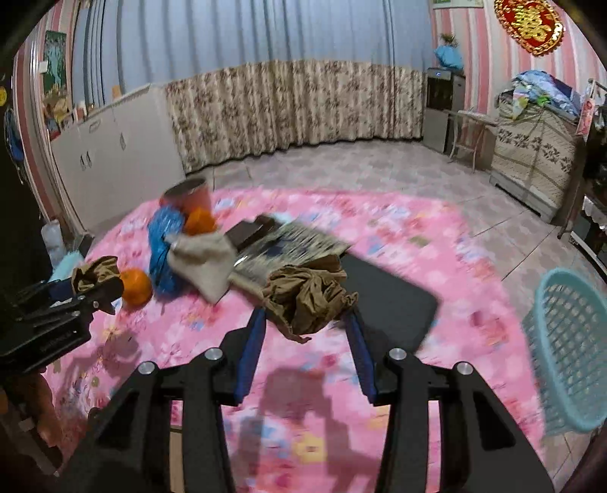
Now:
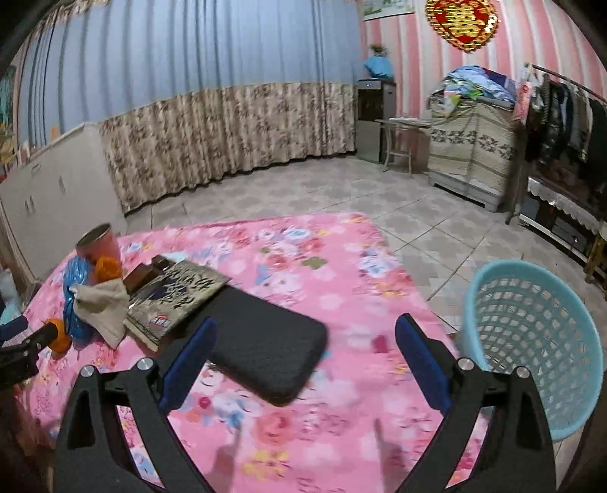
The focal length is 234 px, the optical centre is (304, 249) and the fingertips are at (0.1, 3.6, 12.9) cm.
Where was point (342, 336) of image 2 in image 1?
[449, 309]
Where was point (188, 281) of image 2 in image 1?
[308, 242]
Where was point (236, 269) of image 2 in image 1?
[349, 237]
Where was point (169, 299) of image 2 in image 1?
[289, 258]
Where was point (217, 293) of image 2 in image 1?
[340, 257]
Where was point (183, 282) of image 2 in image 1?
[302, 242]
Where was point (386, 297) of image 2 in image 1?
[481, 281]
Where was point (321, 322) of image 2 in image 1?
[432, 294]
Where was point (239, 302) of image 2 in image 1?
[358, 268]
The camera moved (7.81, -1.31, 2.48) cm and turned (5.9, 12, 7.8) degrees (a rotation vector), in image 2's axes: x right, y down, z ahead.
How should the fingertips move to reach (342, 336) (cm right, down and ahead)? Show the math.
Match in image 1: (449, 309)
Lens distortion: too large to triangulate
Depth ≈ 19.5 cm
Right of the camera ≈ 3.4 cm
Down from the camera ≈ 7.8 cm
Offset = (right, down, depth) - fingertips = (3.4, 7.8, 19.5) - (0.1, 3.6, 12.9) = (3.3, 4.2, 6.6) cm
Between the fingers? no
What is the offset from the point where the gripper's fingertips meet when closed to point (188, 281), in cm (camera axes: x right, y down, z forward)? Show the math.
Match in image 1: (308, 242)
Lens distortion: too large to triangulate
Depth ≈ 23.2 cm
Right of the camera ≈ -12.7 cm
Down from the camera ≈ 3.6 cm
Offset = (right, down, depth) - fingertips = (-12.7, 3.6, 23.2) - (0.1, 3.6, 12.9) = (-12.8, 0.0, 10.3) cm
Between the fingers? no
